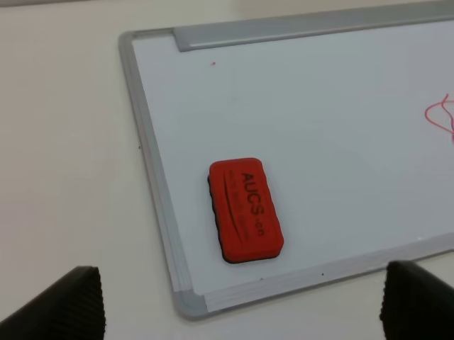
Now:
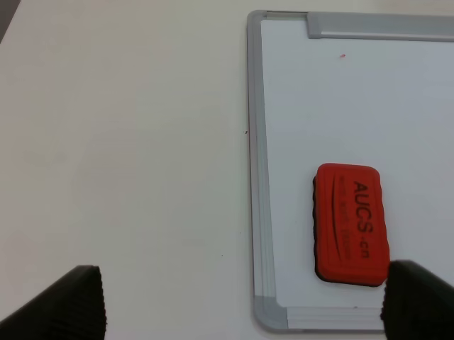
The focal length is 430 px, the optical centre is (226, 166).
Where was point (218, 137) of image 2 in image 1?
[113, 156]
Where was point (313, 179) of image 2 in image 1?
[208, 178]
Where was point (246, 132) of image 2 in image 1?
[139, 147]
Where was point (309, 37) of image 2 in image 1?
[180, 50]
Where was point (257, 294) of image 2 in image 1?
[175, 290]
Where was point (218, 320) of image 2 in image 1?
[144, 323]
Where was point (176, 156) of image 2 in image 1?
[75, 182]
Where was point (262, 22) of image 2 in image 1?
[134, 42]
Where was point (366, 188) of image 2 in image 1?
[252, 177]
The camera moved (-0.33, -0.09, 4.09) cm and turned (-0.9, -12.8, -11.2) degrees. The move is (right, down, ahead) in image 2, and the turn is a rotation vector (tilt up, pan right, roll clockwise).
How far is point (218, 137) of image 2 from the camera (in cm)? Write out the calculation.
Match in image 1: (113, 156)
Lens distortion: small
With the camera's turn undone = (113, 156) rotated by (0.9, 12.8, 11.2) degrees = (215, 138)
Parallax in x = 215 - 218 = -3 px, too small to triangulate
Depth by eye ≈ 45.7 cm
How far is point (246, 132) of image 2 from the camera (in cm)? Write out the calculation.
Match in image 1: (139, 147)
Lens distortion: small
With the camera's turn undone = (139, 147) rotated by (0.9, 12.8, 11.2) degrees = (241, 134)
Parallax in x = 241 - 246 = -5 px, too small to triangulate
Depth by eye ≈ 46.2 cm
